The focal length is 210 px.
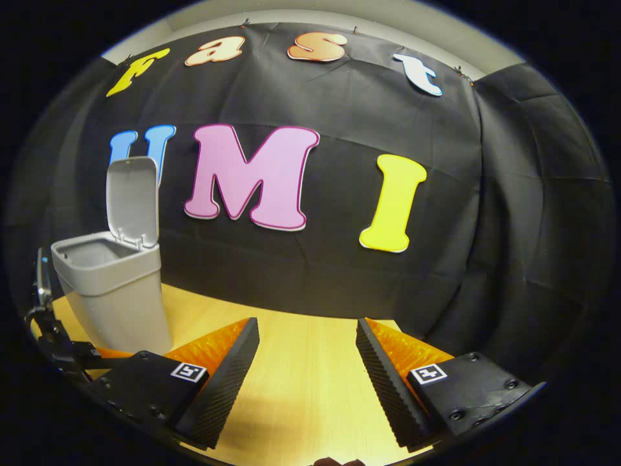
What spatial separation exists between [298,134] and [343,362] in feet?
2.18

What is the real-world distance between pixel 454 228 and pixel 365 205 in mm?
334

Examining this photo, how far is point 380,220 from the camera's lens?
530mm

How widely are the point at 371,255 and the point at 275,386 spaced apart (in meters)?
0.45

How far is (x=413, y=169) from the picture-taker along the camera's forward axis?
50.2 centimetres

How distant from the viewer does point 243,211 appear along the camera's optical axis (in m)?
0.50

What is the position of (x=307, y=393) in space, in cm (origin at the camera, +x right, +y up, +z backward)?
(-0.1, -37.6, -30.3)

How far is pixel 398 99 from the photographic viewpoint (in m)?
0.46

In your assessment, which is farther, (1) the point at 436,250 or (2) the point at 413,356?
(1) the point at 436,250

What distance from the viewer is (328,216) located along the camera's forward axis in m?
0.52

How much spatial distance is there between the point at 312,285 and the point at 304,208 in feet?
0.83

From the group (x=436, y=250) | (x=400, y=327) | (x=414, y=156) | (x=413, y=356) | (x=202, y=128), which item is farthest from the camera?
(x=400, y=327)

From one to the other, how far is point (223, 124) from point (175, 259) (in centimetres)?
48.0

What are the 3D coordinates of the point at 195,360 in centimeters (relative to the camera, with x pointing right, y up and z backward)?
(-5.8, -7.3, -7.2)

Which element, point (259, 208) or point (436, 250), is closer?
point (259, 208)

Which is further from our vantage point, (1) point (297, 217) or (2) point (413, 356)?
(1) point (297, 217)

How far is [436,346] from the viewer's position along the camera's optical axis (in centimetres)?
58.2

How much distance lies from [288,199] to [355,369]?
0.51 metres

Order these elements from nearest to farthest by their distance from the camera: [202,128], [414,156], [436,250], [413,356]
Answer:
[413,356] → [202,128] → [414,156] → [436,250]

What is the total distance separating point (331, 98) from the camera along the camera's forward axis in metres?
0.45

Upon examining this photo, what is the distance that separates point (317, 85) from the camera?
442 mm

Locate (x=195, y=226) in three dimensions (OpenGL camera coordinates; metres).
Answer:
(-0.320, 0.022, -0.510)

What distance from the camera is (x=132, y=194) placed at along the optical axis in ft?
0.94
